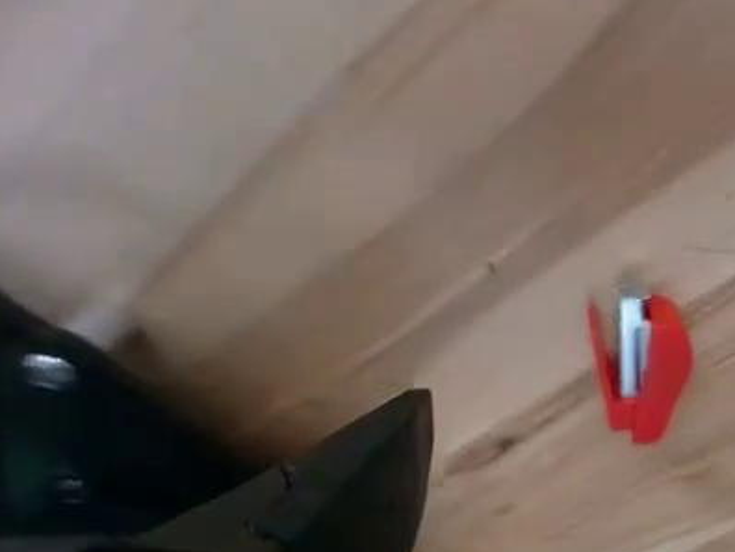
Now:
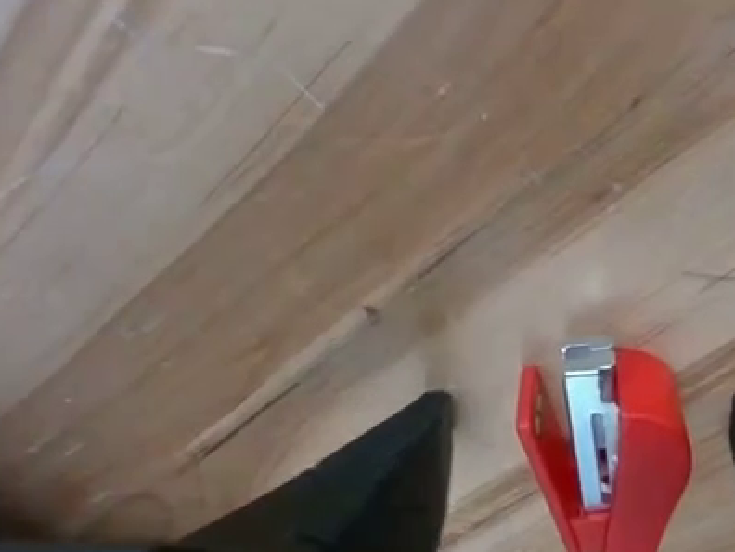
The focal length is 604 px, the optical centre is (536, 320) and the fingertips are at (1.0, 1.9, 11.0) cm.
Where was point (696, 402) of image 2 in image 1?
[694, 328]
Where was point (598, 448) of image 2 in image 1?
[636, 354]
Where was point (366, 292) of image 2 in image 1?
[493, 252]
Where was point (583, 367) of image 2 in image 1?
[632, 297]
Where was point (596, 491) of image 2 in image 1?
[632, 383]
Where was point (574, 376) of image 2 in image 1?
[627, 302]
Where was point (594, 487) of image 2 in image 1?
[631, 381]
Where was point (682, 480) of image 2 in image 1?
[684, 378]
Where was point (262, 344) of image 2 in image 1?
[418, 289]
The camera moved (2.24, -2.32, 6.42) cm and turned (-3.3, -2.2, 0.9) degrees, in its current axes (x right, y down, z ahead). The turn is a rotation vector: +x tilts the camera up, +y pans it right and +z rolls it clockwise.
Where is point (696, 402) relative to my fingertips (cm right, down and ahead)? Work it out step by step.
Match in image 1: (694, 328)
Lens distortion: small
With the camera's turn undone = (694, 328) rotated by (3.3, 2.2, -0.9) degrees = (719, 290)
Shift in y = 290 − 402 = -112 px
Pixels from centre = 290 − 320 = -30 px
Depth = (focal length × move down − pixels from centre × move ahead) / shift = (604 × (-2.32) − (-30) × 6.42) / (-112) = (-1401.28 − (-192.6)) / (-112) = -1208.68 / (-112) = 10.8 cm
Right of the camera = (x − centre x) × depth / focal length = (696 − 536) × 10.8 / 604 = 2.9 cm
Down from the camera = (y − centre y) × depth / focal length = (402 − 320) × 10.8 / 604 = 1.5 cm
From the fingertips = (right, down, depth) − fingertips = (2.9, 1.5, 10.8) − (1.0, 1.9, 11.0) = (1.9, -0.4, -0.2) cm
Would closing now pinch that exact spot? yes
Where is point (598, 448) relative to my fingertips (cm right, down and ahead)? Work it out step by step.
Match in image 1: (636, 354)
Lens distortion: small
With the camera's turn undone = (636, 354) rotated by (3.3, 2.2, -0.9) degrees = (660, 318)
Shift in y = 318 − 448 = -130 px
Pixels from centre = 318 − 320 = -2 px
Depth = (focal length × move down − pixels from centre × move ahead) / shift = (604 × (-2.32) − (-2) × 6.42) / (-130) = (-1401.28 − (-12.84)) / (-130) = -1388.44 / (-130) = 10.7 cm
Right of the camera = (x − centre x) × depth / focal length = (598 − 536) × 10.7 / 604 = 1.1 cm
Down from the camera = (y − centre y) × depth / focal length = (448 − 320) × 10.7 / 604 = 2.3 cm
From the fingertips = (right, down, depth) − fingertips = (1.1, 2.3, 10.7) − (1.0, 1.9, 11.0) = (0.1, 0.4, -0.3) cm
Would closing now pinch that exact spot? yes
